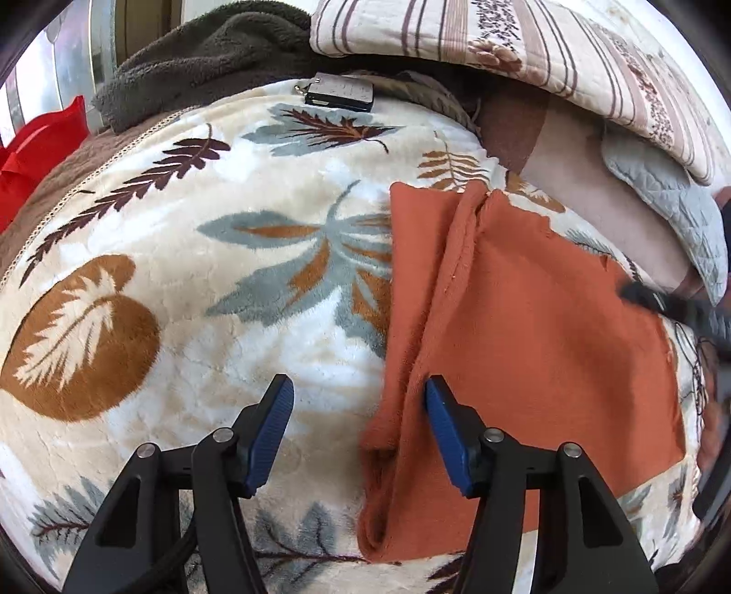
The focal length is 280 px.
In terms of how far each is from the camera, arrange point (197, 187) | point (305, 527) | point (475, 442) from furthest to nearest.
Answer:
point (197, 187), point (305, 527), point (475, 442)

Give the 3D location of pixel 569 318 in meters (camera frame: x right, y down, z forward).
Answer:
(0.173, 0.010, 0.186)

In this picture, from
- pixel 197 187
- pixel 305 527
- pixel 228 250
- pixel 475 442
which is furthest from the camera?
pixel 197 187

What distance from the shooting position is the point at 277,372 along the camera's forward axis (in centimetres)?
13.4

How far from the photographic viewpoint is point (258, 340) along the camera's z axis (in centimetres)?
14.0

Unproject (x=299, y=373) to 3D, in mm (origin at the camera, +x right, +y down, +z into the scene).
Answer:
(-30, 34, 137)

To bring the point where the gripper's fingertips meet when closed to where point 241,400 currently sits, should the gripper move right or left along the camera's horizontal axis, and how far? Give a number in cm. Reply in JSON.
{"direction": "left", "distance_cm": 5.7}

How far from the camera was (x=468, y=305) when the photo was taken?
158 mm

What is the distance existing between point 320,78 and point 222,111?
0.470 feet

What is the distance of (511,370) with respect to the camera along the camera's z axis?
0.148 meters

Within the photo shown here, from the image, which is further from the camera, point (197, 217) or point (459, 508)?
point (197, 217)

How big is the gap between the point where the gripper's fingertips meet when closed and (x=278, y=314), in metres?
0.057

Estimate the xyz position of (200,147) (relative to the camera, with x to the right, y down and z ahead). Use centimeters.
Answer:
(-15.7, -15.7, 21.3)

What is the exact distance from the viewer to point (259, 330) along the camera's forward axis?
5.61 inches

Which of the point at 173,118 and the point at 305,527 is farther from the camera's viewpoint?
the point at 173,118

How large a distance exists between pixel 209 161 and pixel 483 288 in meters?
0.253

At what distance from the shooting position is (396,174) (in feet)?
0.808

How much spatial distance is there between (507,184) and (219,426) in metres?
0.412

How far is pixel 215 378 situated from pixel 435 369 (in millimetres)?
109

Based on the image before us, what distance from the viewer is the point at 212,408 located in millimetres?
117

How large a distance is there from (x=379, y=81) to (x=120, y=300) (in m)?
0.411

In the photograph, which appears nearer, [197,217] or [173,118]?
[197,217]

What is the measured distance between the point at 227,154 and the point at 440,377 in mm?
259

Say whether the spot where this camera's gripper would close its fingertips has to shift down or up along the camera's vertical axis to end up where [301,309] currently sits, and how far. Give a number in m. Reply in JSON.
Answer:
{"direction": "up", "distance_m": 0.033}

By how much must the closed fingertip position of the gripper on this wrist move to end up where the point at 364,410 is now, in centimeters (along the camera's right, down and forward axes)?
(0.3, 1.7, 0.3)

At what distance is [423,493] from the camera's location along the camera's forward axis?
0.103 meters

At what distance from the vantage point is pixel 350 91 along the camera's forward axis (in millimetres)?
288
